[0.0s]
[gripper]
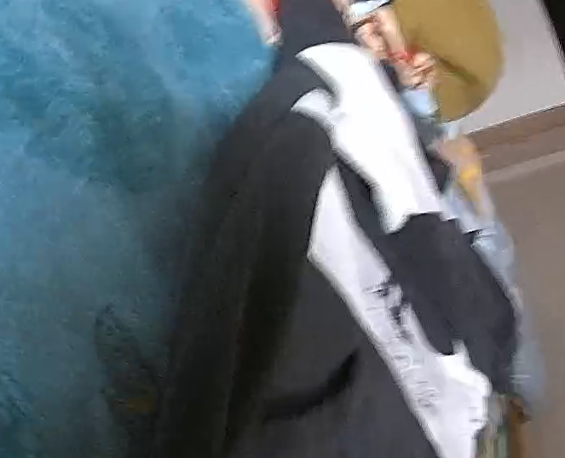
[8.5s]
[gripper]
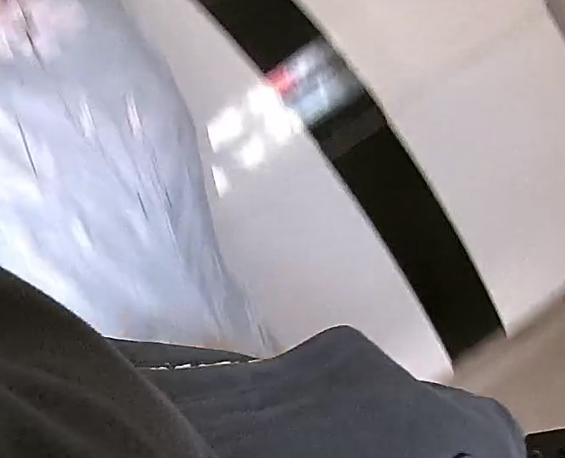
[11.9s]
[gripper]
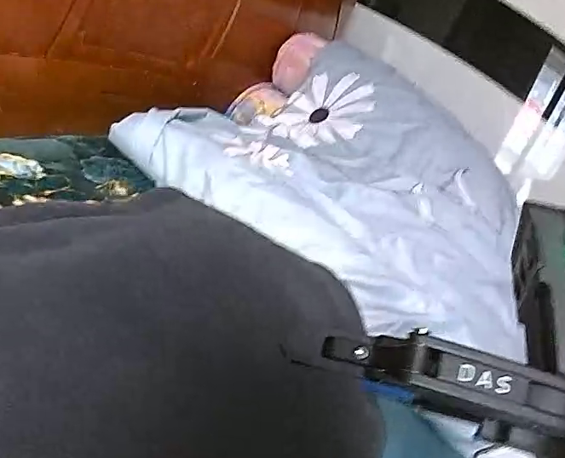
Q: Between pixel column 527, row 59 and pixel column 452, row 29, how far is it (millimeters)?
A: approximately 269 millimeters
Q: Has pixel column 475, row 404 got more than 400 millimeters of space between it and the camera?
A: nope
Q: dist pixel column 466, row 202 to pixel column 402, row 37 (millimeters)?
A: approximately 1013 millimeters
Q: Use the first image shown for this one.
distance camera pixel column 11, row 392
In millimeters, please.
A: approximately 90 millimeters
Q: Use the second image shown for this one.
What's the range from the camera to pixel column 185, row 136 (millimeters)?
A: approximately 1118 millimeters
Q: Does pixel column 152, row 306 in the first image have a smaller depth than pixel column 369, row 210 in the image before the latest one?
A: yep
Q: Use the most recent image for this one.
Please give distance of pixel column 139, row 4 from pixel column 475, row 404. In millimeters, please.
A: approximately 741 millimeters
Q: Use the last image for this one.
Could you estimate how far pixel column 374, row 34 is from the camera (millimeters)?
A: approximately 1771 millimeters
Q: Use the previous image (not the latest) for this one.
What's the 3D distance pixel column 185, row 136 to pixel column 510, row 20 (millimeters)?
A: approximately 1546 millimeters
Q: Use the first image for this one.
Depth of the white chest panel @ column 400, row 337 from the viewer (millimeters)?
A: approximately 308 millimeters
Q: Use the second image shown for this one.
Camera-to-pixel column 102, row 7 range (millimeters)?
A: approximately 1057 millimeters
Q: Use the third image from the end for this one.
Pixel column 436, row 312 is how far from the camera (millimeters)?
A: approximately 363 millimeters
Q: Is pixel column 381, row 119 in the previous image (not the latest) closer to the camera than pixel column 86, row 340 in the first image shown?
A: nope
